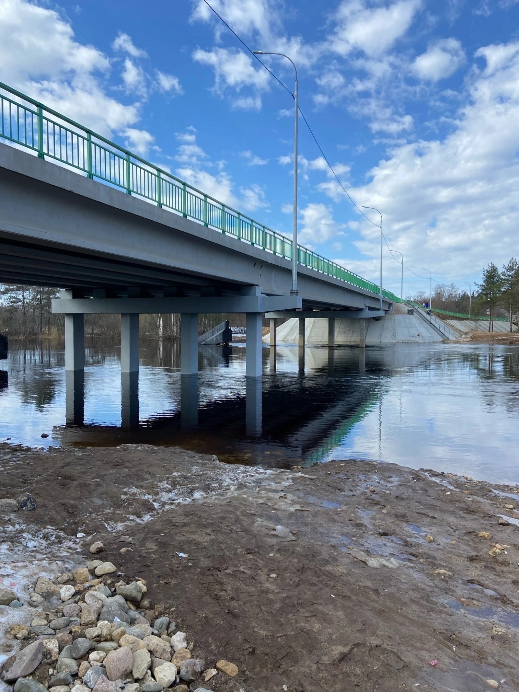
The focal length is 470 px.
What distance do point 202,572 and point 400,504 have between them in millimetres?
3806

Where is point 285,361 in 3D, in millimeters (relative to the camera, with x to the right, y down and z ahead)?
(2224, 1340, 39906)

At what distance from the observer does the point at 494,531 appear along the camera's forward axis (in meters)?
6.29

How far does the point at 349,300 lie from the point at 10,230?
3977cm

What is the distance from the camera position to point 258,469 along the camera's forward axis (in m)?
9.25

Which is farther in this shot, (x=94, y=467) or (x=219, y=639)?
(x=94, y=467)

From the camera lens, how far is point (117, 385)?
23.1 m

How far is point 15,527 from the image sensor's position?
545 centimetres

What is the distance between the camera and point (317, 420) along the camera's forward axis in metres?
14.9

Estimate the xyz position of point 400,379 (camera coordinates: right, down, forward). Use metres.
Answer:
(7.85, 1.85, 25.91)

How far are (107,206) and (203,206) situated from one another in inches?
228

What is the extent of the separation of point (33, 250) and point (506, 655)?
14.4 metres

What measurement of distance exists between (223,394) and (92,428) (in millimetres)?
8115

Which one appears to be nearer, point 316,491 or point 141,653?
point 141,653

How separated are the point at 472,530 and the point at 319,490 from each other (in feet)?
7.92

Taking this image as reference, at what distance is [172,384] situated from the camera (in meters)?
23.7

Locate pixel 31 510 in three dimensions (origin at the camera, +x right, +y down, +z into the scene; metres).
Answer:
(-2.92, 2.11, 5.95)

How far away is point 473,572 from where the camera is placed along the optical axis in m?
5.13

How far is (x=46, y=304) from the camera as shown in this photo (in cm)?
7531

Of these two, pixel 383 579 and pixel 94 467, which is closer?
pixel 383 579

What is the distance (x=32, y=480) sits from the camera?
7301 millimetres

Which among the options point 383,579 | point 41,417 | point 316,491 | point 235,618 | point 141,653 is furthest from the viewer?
point 41,417

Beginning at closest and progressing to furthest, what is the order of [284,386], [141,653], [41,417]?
1. [141,653]
2. [41,417]
3. [284,386]
